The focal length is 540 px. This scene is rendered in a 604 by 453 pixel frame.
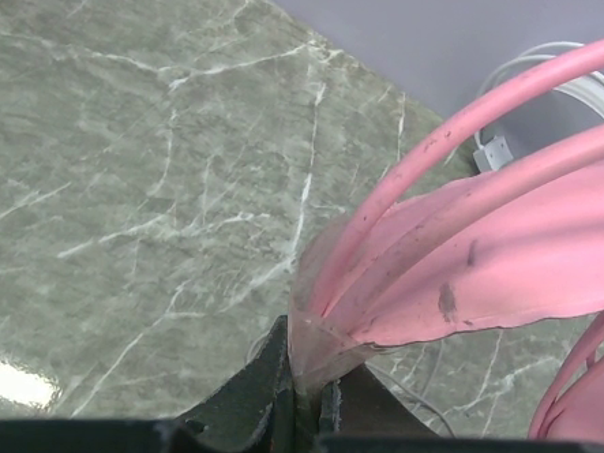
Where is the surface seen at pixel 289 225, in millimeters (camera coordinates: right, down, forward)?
(-10, 0, 478)

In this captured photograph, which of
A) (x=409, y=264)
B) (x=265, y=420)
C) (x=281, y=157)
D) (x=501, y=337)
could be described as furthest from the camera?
(x=501, y=337)

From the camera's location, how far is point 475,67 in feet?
1.84

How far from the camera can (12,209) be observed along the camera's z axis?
38.3 cm

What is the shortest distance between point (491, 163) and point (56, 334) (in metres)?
0.45

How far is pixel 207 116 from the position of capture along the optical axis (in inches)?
19.00

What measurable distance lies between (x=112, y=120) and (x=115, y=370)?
19.7 cm

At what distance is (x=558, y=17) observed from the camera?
0.49 metres

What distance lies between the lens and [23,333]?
1.167 feet

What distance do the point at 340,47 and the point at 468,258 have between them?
21.03 inches

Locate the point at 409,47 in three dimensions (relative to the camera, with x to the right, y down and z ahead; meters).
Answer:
(0.114, -0.187, 0.567)

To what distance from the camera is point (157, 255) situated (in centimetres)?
41.5

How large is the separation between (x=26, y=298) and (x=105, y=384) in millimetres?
77

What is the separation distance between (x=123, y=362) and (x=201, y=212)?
13.4 centimetres

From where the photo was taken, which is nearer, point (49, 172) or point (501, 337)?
point (49, 172)

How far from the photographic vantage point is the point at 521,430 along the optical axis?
1.665ft

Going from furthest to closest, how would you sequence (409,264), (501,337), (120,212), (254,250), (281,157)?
(501,337) → (281,157) → (254,250) → (120,212) → (409,264)

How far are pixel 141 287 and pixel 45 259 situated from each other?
0.07 meters

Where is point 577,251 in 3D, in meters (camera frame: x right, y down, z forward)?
(0.049, 0.004, 0.091)

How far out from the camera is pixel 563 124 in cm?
57.6

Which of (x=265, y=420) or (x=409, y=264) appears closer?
(x=265, y=420)

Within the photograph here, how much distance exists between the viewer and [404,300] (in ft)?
0.32

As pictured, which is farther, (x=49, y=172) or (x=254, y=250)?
(x=254, y=250)
